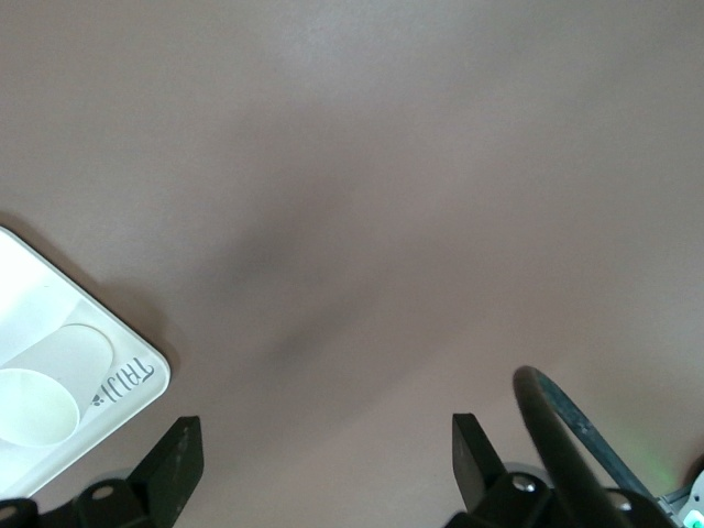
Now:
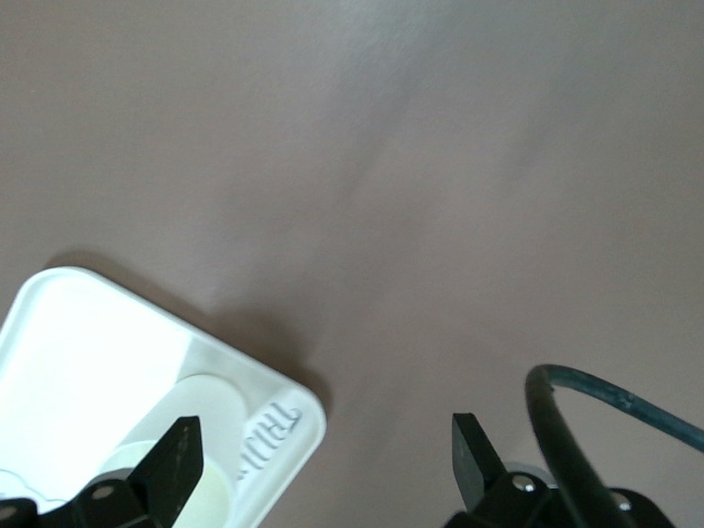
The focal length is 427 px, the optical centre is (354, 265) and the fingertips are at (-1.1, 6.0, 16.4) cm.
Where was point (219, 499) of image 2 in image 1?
[69, 417]
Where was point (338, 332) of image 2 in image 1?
[194, 322]
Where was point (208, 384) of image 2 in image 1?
[88, 335]
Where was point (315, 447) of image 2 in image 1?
[159, 395]
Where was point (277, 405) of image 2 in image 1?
[138, 360]
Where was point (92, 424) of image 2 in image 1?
out of view
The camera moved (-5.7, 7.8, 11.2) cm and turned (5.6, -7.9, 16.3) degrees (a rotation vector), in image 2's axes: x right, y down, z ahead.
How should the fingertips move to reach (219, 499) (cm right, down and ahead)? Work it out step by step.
Match in image 1: (69, 417)
Lens distortion: small
Without the rotation = (69, 417) rotated by (-5.6, 7.9, -16.3) degrees = (192, 518)
Parallax in x = 192 - 219 = -27 px
Pixels from centre = 192 - 354 = -162 px
Depth = (focal length * move right - pixels from centre * move ahead) / parallax = (427 * (-5.7) - (-162) * 11.2) / (-27) = (-2433.9 - (-1814.4)) / (-27) = -619.5 / (-27) = 22.9 cm
Right of the camera: about -7.4 cm
Down from the camera: about 12.7 cm
From the fingertips = (right, down, depth) - fingertips = (-7.4, 12.7, 22.9) - (-1.1, 6.0, 16.4) = (-6.3, 6.7, 6.5) cm
Between the fingers? no
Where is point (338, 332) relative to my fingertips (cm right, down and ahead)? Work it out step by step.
Match in image 1: (194, 322)
Lens distortion: small
Without the rotation = (194, 322) rotated by (-5.6, 7.9, -16.3) degrees = (282, 396)
Parallax in y = 396 - 332 = 64 px
Pixels from centre = 396 - 265 = 131 px
Depth = (focal length * move down - pixels from centre * move ahead) / parallax = (427 * 7.8 - 131 * 11.2) / 64 = (3330.6 - 1467.2) / 64 = 1863.4 / 64 = 29.1 cm
Right of the camera = (x - centre x) * depth / focal length = (338 - 354) * 29.1 / 427 = -1.1 cm
Down from the camera = (y - centre y) * depth / focal length = (332 - 265) * 29.1 / 427 = 4.6 cm
From the fingertips = (right, down, depth) - fingertips = (-1.1, 4.6, 29.1) - (-1.1, 6.0, 16.4) = (0.0, -1.4, 12.7) cm
Between the fingers? no
